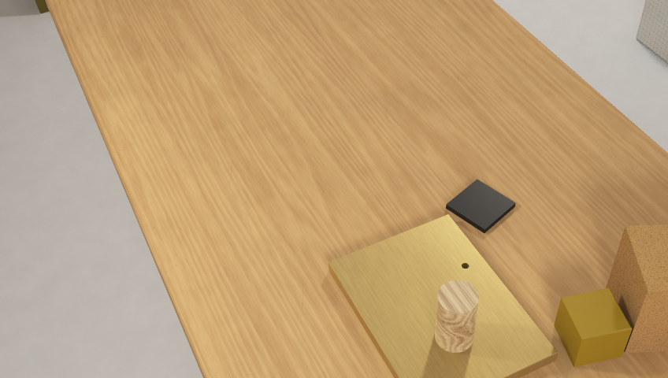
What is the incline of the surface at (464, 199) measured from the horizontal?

~0°

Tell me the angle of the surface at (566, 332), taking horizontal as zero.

~90°

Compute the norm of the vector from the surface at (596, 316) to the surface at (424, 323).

~15.0 cm

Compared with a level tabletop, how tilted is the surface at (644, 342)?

~90°

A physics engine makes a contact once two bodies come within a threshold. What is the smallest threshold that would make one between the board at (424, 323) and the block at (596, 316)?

~1.2 cm

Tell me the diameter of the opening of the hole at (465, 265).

~0.7 cm

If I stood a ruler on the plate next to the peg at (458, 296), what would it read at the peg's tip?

~5.9 cm

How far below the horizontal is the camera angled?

~46°

